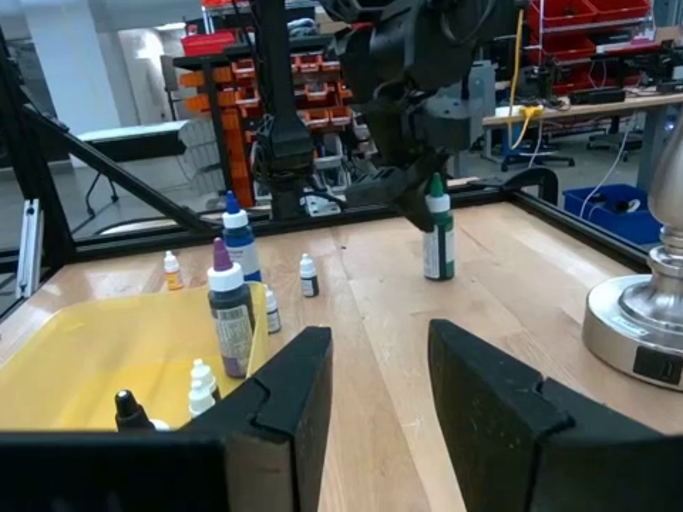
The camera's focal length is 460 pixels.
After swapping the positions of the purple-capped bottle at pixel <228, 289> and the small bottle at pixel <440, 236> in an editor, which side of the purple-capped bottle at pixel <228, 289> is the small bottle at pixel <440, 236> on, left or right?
Left.
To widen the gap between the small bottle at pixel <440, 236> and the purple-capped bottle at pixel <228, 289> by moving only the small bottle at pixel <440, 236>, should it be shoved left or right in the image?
Right.
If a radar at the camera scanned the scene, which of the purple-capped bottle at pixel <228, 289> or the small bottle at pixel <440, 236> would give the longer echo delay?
The small bottle.
